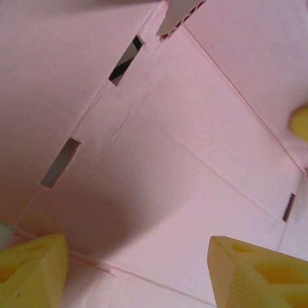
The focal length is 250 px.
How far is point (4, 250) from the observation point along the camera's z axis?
0.242 ft

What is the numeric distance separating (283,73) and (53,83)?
3.97 inches

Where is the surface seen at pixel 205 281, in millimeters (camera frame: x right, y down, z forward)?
(27, 67, 135)

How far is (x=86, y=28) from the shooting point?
0.095m

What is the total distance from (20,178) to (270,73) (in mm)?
117

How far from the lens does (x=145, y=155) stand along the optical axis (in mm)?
115

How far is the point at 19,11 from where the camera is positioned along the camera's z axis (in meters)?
0.085

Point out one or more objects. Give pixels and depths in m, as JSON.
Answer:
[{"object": "pink panel", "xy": [173, 160], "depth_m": 0.123}]

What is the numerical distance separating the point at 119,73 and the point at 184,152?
0.161ft

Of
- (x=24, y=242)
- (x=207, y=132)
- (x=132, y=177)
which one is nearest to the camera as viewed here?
(x=24, y=242)

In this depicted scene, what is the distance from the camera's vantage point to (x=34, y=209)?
0.293 ft

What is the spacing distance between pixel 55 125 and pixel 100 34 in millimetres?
40

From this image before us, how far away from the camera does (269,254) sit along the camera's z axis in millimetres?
77

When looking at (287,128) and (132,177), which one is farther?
(287,128)

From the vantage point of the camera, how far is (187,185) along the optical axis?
0.421 ft

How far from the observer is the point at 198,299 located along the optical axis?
0.133 metres

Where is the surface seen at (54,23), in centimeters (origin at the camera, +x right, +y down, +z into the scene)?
(-3.6, -4.8, 9.0)

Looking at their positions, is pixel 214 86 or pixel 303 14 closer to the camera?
pixel 303 14
